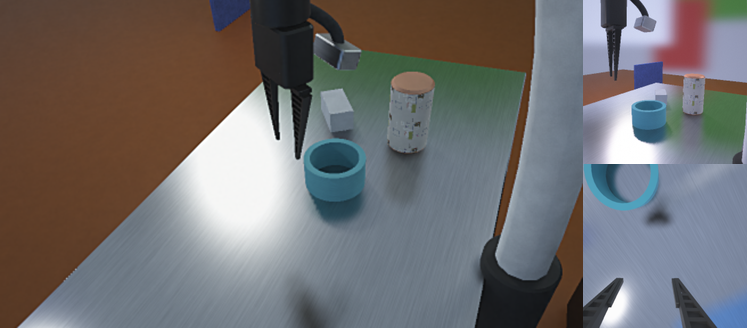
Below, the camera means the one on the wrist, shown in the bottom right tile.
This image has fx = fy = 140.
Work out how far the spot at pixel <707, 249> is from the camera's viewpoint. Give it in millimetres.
Around 256 millimetres.
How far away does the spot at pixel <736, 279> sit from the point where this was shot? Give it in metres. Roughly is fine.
Around 0.28 metres.
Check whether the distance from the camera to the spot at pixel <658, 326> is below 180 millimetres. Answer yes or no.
No.
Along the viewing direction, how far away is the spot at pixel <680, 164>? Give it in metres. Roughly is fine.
Around 0.21 metres.
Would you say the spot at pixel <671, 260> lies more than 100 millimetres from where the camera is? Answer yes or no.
Yes.
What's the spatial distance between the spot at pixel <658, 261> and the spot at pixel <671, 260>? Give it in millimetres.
Around 26 millimetres.
